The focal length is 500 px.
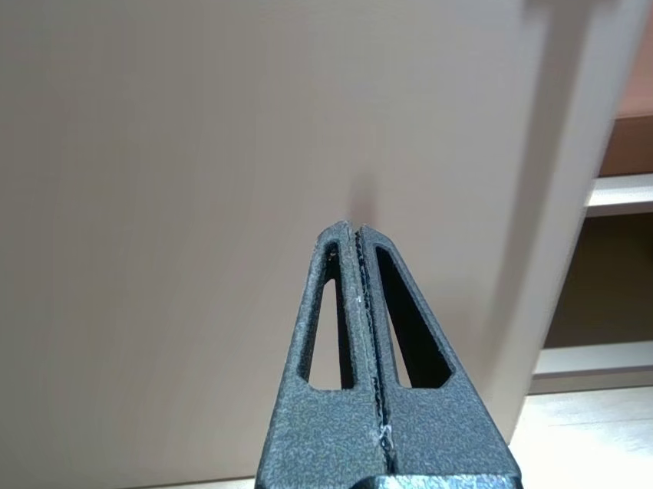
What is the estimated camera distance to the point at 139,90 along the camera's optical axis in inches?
15.71

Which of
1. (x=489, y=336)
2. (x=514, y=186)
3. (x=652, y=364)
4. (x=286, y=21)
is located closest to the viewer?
(x=286, y=21)

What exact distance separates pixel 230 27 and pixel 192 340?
1.176 feet

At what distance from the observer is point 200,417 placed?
68.9 centimetres

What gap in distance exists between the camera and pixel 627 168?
0.660 meters

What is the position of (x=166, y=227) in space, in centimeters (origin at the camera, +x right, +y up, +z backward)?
(-15.6, 1.7, -48.2)

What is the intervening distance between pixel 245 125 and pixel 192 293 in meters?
0.208

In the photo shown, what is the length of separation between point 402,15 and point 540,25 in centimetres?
10.9

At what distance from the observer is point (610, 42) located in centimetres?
40.8

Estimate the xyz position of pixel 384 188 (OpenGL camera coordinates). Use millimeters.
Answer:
(53, 52, -476)

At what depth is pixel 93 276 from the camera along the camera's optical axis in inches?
20.20

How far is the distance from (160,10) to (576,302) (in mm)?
885

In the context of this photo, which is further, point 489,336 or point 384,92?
point 489,336

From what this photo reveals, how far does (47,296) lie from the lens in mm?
525

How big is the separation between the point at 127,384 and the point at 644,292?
3.040 ft

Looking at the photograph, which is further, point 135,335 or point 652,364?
point 652,364

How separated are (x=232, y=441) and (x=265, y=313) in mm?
279

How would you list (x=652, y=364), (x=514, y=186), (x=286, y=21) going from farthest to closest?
1. (x=652, y=364)
2. (x=514, y=186)
3. (x=286, y=21)

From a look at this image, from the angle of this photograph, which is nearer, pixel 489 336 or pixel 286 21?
pixel 286 21

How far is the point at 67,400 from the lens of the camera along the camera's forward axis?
0.641 m

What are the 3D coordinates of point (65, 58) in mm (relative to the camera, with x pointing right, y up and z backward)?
(-201, 143, -379)

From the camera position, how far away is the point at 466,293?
1.886 ft

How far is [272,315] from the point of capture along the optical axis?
570mm
